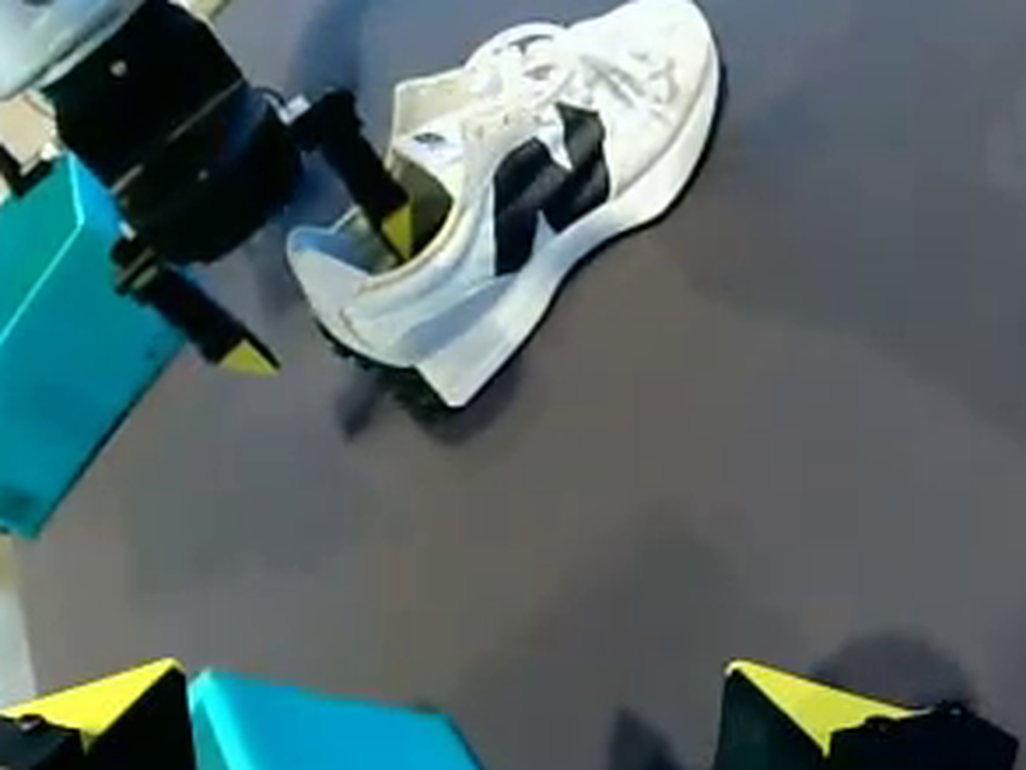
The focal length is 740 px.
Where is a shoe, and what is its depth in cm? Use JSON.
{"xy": [530, 152], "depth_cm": 35.3}
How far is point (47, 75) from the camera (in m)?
0.216
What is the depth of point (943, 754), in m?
0.062
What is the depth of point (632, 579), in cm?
31.4
